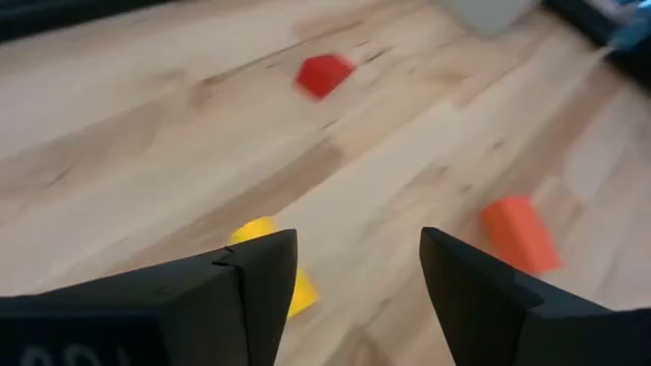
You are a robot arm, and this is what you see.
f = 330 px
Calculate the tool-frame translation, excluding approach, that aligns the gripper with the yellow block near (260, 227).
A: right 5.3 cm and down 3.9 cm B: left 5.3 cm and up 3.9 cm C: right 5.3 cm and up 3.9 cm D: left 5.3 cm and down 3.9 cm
D: left 5.3 cm and down 3.9 cm
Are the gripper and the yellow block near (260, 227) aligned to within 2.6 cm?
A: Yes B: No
B: No
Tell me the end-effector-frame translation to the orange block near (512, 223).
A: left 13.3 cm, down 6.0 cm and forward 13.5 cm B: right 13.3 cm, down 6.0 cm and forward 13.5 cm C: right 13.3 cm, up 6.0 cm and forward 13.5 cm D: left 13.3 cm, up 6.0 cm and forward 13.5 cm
B: right 13.3 cm, down 6.0 cm and forward 13.5 cm
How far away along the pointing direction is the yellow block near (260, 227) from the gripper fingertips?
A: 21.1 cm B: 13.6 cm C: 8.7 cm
C: 8.7 cm
